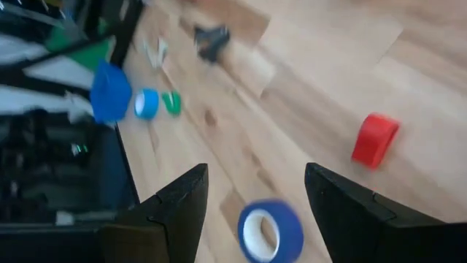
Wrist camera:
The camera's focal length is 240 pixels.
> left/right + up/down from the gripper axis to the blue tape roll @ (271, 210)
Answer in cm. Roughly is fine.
To center the blue tape roll @ (271, 210) on the tool axis, the gripper moves 2 cm to the right and 9 cm down.
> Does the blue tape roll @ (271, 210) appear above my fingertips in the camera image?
No.
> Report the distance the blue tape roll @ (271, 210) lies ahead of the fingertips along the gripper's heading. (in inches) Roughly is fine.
Along the gripper's pointing direction, the blue tape roll @ (271, 210) lies ahead of the fingertips by 3 in.
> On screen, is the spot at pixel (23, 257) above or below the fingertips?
In the shot, the spot at pixel (23, 257) is below the fingertips.
